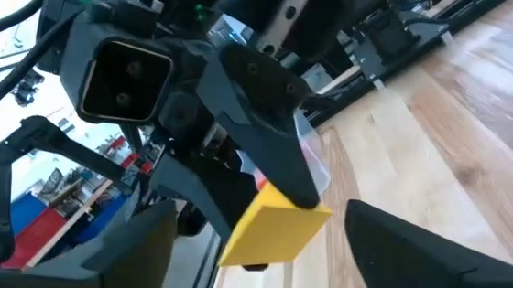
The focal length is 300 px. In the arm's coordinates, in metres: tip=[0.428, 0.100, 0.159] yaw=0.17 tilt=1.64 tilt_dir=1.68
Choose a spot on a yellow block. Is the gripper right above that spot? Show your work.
Yellow block: pixel (277, 228)
Spot straight below the gripper: (266, 217)
Gap right in the image ≈ 0.000 m
Gap up in the image ≈ -0.001 m
Image right, in the arm's axes = (cos(yaw), sin(yaw)) = (cos(0.17), sin(0.17)) = (0.986, 0.169)
Image up, in the arm's axes = (-sin(yaw), cos(yaw)) = (-0.169, 0.986)
Move = gap right × image right + gap up × image up = 0.000 × (0.986, 0.169) + (-0.001) × (-0.169, 0.986) = (0.000, -0.001) m
Target = tip + move = (0.428, 0.100) + (0.000, -0.001) = (0.428, 0.099) m
Distance to move = √(0.000² + (-0.001)²) = 0.001 m
Lined up (within 0.02 m)? 0.001 < 0.02, so yes
